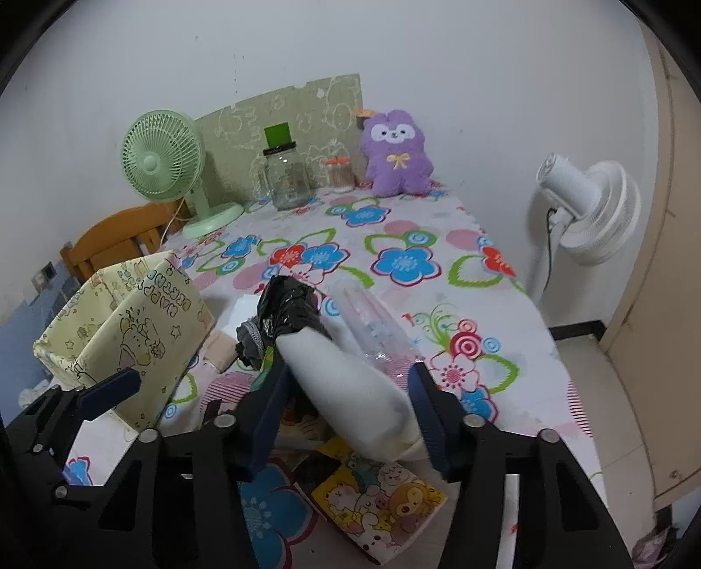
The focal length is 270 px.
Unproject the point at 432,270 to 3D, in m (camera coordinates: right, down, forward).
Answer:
(0.094, -0.033, 0.292)

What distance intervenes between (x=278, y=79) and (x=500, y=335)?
0.689 m

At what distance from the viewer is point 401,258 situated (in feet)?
1.057

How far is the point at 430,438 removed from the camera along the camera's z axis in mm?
82

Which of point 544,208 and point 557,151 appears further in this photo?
point 544,208

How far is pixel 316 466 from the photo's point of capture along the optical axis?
0.420ft

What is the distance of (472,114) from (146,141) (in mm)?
735

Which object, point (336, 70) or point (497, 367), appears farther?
point (336, 70)

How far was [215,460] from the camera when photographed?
0.057 meters

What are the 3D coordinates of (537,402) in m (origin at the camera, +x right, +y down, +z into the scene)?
(0.136, 0.074, 0.149)

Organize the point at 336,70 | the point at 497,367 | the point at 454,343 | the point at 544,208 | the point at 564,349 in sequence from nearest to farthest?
the point at 497,367 → the point at 454,343 → the point at 336,70 → the point at 544,208 → the point at 564,349

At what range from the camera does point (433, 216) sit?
1.343 feet

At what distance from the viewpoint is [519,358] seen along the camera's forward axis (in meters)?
0.183

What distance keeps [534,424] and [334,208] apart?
0.470 meters

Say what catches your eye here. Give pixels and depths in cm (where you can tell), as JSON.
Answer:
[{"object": "clear plastic sleeve", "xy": [372, 324]}, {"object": "purple plush toy", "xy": [396, 151], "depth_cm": 47.0}, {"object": "white foam roll", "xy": [346, 385], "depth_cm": 10.9}, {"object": "cartoon-printed tissue pack", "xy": [381, 494], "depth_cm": 11.0}]

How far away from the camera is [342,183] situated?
22.49 inches

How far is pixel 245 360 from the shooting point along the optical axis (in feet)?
0.682

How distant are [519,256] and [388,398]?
828mm
